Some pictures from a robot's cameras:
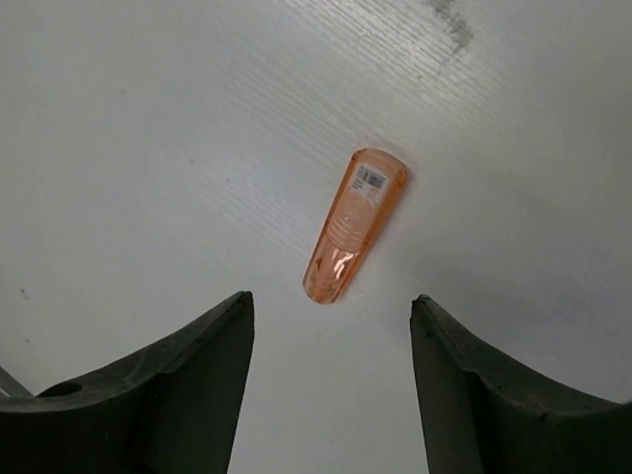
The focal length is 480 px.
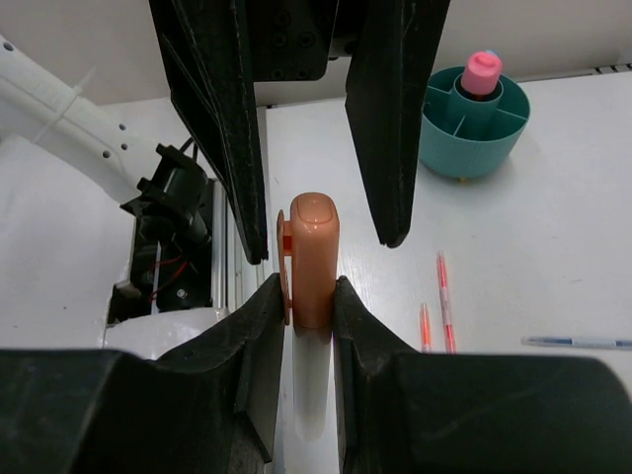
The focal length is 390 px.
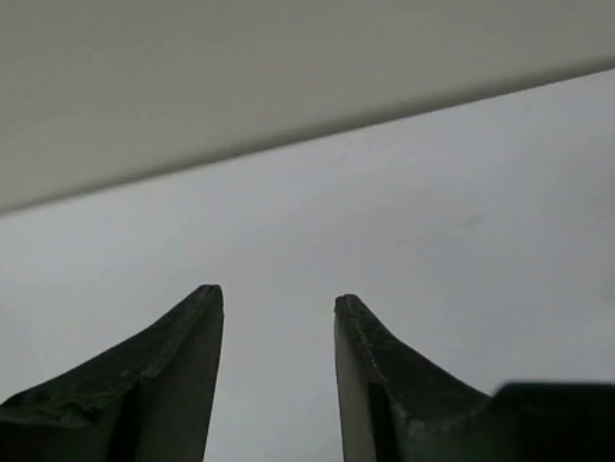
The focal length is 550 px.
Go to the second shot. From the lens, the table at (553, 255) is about 501mm away.
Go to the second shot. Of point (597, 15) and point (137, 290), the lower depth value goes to point (137, 290).
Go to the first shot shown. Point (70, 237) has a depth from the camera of 324mm.
